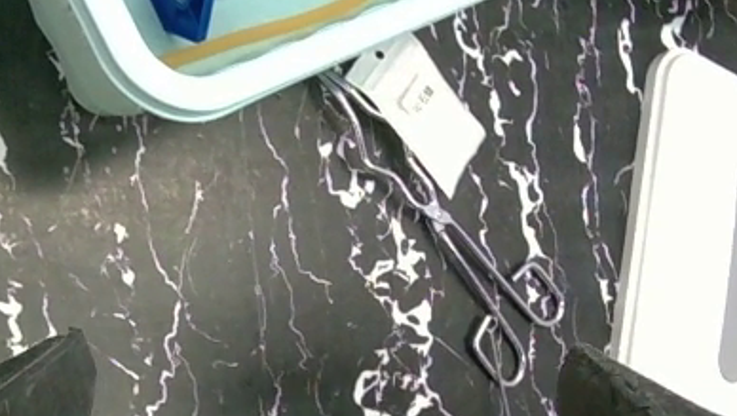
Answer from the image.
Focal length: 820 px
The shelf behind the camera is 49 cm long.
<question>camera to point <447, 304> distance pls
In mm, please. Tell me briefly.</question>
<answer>Depth: 496 millimetres.</answer>
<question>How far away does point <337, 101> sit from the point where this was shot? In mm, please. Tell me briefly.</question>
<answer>The camera is 466 millimetres from point <337, 101>.</answer>
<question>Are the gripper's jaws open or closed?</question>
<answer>open</answer>
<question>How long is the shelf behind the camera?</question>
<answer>49 cm</answer>
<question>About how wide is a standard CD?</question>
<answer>A standard CD is about 12 centimetres across.</answer>
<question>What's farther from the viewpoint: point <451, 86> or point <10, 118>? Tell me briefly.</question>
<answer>Looks like point <451, 86>.</answer>
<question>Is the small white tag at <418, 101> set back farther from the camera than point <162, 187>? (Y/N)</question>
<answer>Y</answer>
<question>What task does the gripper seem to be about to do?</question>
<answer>probably picking up the metal tongs</answer>
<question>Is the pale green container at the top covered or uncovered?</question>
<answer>uncovered</answer>
